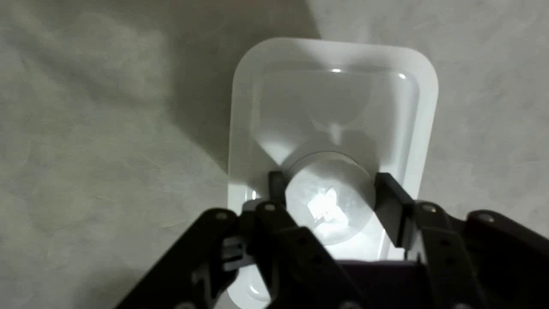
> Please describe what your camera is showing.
Your black gripper fingers are on either side of a pale, shiny round object over a white rectangular tray with rounded corners.
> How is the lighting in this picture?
It is rather dim, with dark shadows and a bright glare spot near the gripper.
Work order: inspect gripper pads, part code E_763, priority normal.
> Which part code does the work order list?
E_763
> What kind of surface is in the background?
A mottled grey surface
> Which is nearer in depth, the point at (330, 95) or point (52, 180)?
the point at (330, 95)
